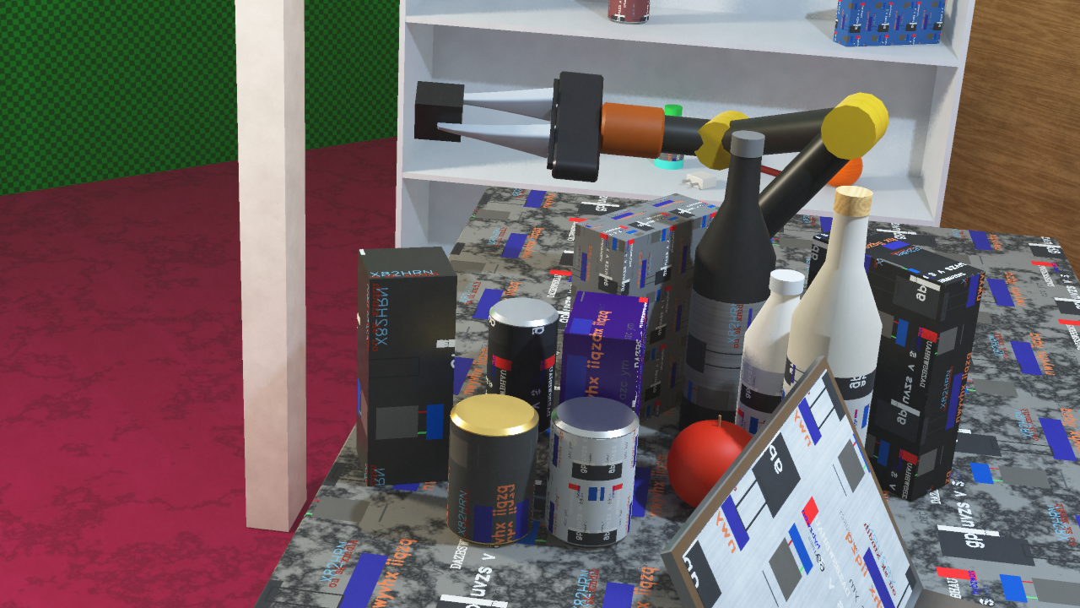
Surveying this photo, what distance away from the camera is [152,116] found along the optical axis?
192.60 inches

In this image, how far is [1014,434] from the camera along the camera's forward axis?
155.4cm

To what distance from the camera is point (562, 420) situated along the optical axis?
128.1 cm

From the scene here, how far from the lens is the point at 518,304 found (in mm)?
1480

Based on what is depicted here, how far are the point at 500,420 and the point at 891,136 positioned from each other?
60.92 inches

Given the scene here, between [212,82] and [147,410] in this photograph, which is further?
[212,82]

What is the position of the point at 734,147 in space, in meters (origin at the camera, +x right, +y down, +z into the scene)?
(0.177, -0.142, 1.410)

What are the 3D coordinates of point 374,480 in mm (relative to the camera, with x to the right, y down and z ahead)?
(-148, 157, 1384)

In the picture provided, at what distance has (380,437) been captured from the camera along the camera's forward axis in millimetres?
1369

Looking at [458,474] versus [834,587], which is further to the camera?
[458,474]

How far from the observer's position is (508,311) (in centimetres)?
146.3

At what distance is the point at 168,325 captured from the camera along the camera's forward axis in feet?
12.599

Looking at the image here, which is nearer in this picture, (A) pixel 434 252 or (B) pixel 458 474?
(B) pixel 458 474

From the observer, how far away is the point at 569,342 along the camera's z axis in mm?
1325

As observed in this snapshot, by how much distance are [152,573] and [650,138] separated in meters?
1.550

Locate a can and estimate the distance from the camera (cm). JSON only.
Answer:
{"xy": [523, 353], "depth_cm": 145.1}

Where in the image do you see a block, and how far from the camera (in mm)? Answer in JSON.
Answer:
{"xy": [438, 110], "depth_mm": 1664}

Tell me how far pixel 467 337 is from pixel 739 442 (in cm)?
44.9

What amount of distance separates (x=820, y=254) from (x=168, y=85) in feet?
12.466
